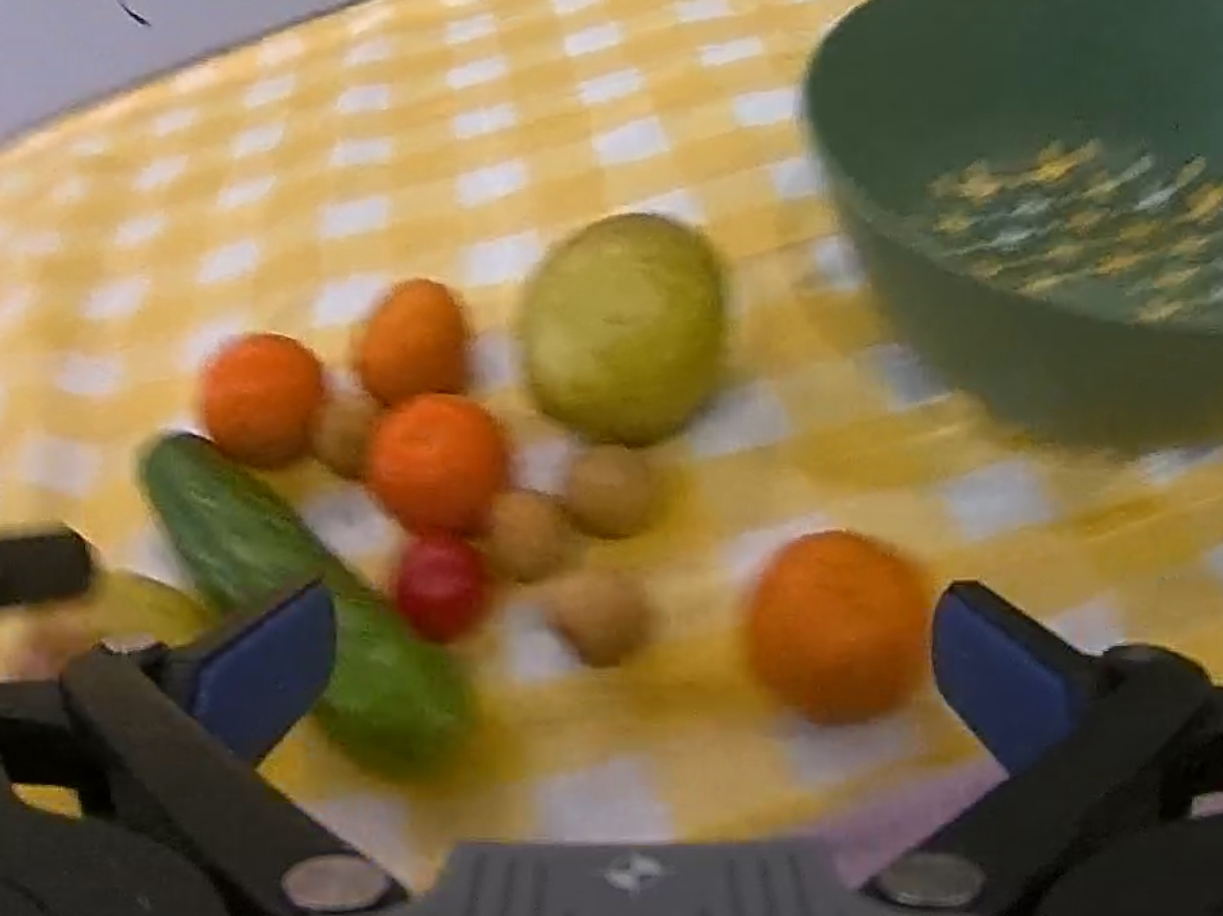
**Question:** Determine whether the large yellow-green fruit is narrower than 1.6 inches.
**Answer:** no

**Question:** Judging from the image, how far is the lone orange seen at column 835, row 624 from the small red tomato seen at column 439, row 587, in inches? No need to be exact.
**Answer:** about 4 inches

